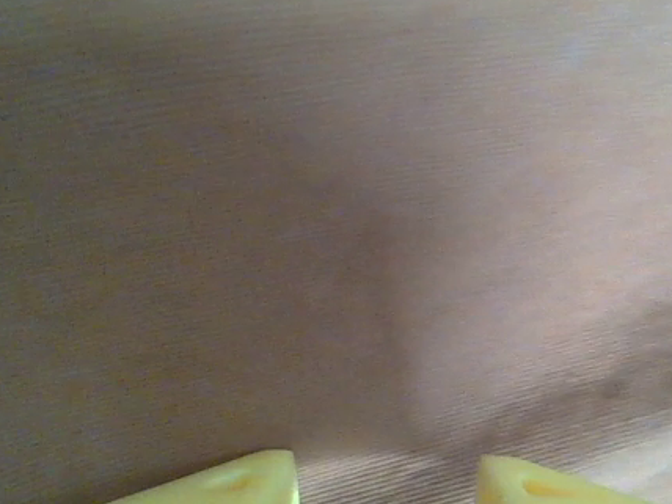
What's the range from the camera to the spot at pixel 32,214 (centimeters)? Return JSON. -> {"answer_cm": 7.8}
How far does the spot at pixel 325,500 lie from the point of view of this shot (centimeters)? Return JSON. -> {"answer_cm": 10.3}
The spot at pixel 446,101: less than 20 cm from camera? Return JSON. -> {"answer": true}
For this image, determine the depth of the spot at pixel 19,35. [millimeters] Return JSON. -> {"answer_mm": 72}
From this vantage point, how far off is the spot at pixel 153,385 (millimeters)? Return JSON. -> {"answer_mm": 88}
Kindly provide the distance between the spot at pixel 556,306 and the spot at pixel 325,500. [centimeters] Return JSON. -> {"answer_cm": 5.2}
